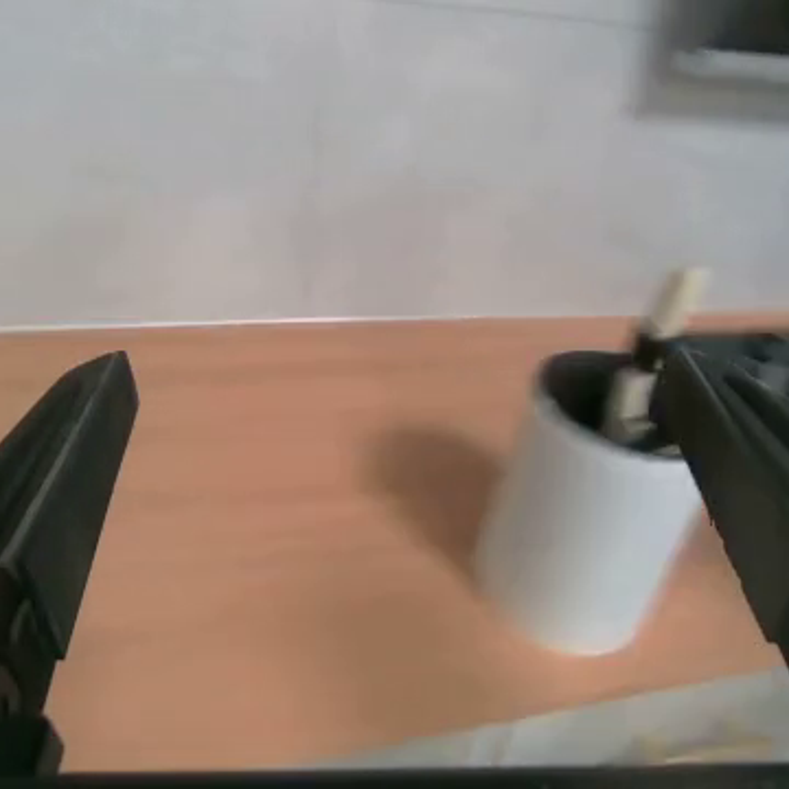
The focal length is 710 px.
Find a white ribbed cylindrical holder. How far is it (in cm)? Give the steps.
Position in the image: (597, 502)
Edge pixels: (507, 472), (684, 536)
Size in the image = √((684 - 507)² + (536 - 472)²) = 188 px
True size ≈ 13.6 cm
Depth = focal length · true size / size in the image = 710 · 13.6 / 188 = 51.4 cm
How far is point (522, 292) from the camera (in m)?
1.078
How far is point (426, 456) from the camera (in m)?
0.745
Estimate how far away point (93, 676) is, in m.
0.494
